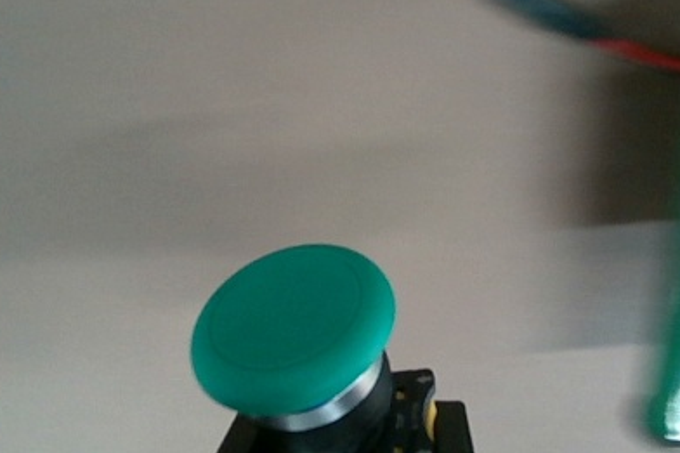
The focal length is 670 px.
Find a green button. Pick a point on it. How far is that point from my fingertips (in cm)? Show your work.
Where the fingertips would meet: at (353, 439), depth ~ 16.4 cm
Green button: at (299, 323), depth ~ 12.5 cm
Ahead = object depth - fingertip depth = 12.5 - 16.4 = -3.9 cm
Right of the fingertips ~ -0.8 cm
Down from the fingertips ~ -3.7 cm
Straight-line distance = sqrt(ahead**2 + right**2 + down**2) = sqrt((-3.9)**2 + (-0.8)**2 + (-3.7)**2) = 5.4 cm
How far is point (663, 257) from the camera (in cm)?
28.6
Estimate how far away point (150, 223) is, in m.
0.261
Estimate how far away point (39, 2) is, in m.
0.212
